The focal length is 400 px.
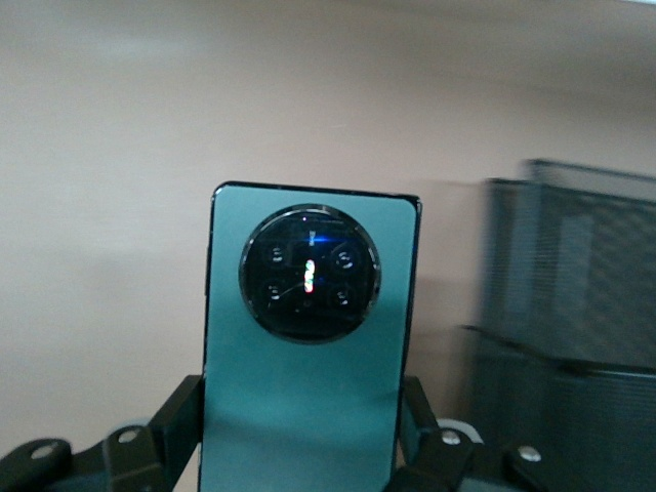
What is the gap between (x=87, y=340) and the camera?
32.0 centimetres

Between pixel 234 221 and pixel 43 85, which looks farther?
pixel 43 85

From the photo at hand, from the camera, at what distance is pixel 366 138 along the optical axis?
1.133 ft

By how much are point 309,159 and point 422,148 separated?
10.1 centimetres

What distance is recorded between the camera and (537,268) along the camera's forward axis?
0.349 meters

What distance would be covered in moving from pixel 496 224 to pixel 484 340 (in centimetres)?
10.1

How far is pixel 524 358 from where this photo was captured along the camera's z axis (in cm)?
27.5

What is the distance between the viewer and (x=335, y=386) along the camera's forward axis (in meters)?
0.139

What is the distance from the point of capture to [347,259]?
13.1cm

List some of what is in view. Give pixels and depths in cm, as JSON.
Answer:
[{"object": "long dark green phone", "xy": [309, 338], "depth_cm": 13.4}]

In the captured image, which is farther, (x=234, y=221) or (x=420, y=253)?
(x=420, y=253)

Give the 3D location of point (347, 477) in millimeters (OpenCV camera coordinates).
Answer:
(6, 83, 142)

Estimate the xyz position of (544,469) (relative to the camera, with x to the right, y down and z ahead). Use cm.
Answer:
(5.2, 5.4, 9.6)

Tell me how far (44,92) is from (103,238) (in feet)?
0.434

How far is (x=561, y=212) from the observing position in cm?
35.3

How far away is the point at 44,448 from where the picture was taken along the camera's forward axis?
10.3cm

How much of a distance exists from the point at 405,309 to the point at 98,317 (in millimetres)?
286

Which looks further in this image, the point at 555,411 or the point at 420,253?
the point at 420,253
